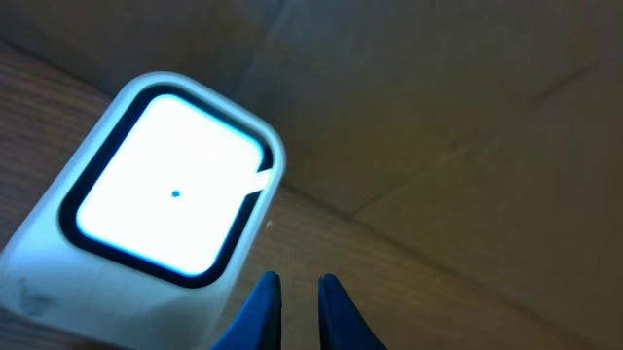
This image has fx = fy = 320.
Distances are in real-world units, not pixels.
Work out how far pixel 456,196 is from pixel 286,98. Around 0.153m
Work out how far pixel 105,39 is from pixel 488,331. Around 0.416m
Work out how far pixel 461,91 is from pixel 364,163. Around 0.085m
